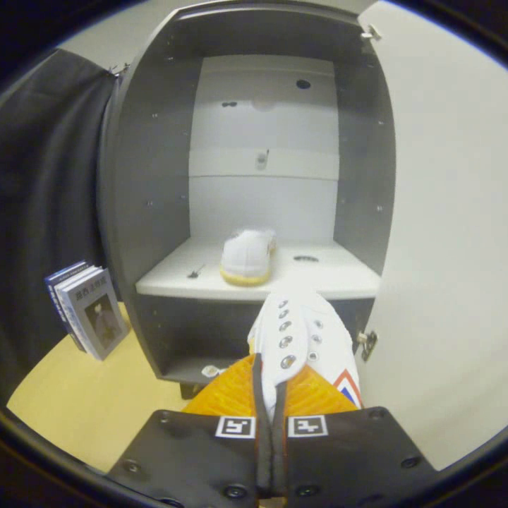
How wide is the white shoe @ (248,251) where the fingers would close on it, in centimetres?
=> Something like 5.6 centimetres.
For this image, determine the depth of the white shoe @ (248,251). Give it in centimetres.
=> Approximately 25.8 centimetres.
